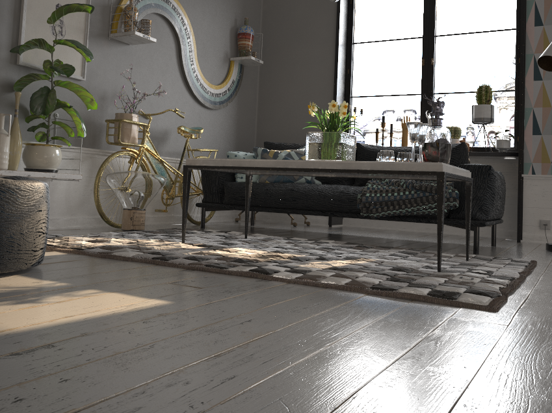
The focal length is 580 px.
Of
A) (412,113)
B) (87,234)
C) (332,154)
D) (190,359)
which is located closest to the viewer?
(190,359)

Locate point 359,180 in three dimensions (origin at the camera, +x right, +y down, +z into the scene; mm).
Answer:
(681, -211, 4700)

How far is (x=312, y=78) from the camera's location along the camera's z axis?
613 centimetres

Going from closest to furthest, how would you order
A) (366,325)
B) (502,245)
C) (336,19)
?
1. (366,325)
2. (502,245)
3. (336,19)

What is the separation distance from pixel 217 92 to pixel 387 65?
111 ft

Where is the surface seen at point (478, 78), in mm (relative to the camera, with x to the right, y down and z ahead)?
(12329, -7804, 34782)

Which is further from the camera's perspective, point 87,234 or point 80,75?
point 80,75

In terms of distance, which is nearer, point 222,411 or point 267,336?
point 222,411

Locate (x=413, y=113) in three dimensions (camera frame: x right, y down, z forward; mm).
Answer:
(8773, -5971, 36684)

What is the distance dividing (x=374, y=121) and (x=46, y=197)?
36879 mm

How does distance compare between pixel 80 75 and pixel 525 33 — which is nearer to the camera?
pixel 80 75

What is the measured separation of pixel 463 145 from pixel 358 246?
138 centimetres

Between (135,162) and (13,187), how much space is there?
2.46m

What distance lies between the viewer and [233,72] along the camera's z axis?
5.92 metres

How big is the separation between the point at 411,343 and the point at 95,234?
2.64 metres

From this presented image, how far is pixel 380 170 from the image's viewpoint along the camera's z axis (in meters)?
2.73

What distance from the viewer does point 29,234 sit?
206 centimetres

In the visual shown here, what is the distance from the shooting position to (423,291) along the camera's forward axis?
2.03 m

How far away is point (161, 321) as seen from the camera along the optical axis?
149 cm

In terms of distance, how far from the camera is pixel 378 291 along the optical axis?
2.05 metres

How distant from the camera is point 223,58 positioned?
581 cm

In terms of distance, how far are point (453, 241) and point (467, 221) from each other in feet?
5.19

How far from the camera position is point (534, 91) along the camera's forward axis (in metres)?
5.12
